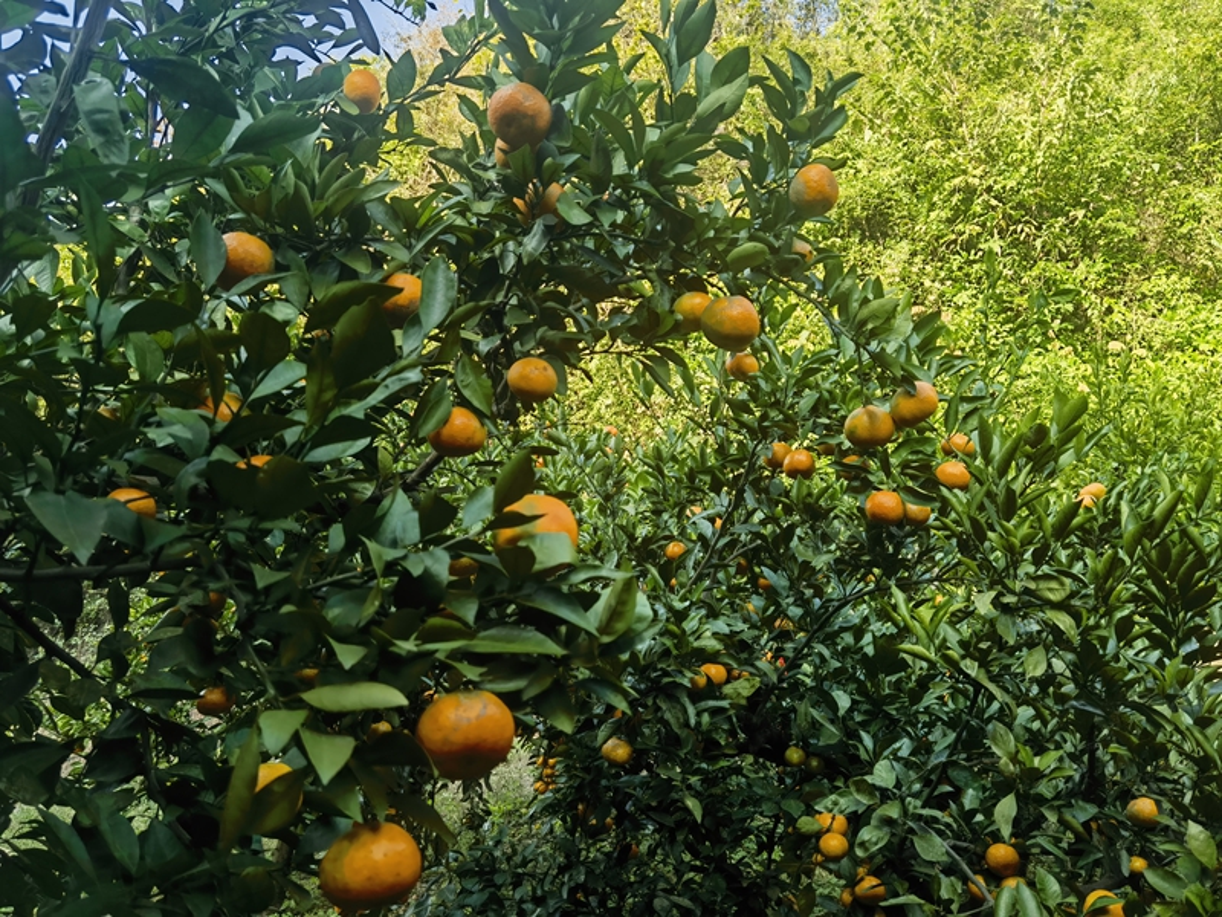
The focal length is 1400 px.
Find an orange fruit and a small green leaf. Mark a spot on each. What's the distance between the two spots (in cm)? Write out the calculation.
Orange fruit: pixel (370, 867), depth ≈ 90.9 cm
Small green leaf: pixel (355, 697), depth ≈ 85.2 cm
Difference in the image plane ≈ 12.0 cm
Depth difference = 90.9 − 85.2 = 5.7 cm
Total distance = √(difference in the image plane² + depth difference²) = √(12.0² + 5.7²) = 13.3 cm
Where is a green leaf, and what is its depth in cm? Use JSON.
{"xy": [240, 793], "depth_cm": 83.3}
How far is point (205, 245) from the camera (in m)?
1.050
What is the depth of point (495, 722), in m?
0.916
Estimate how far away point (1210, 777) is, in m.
1.210
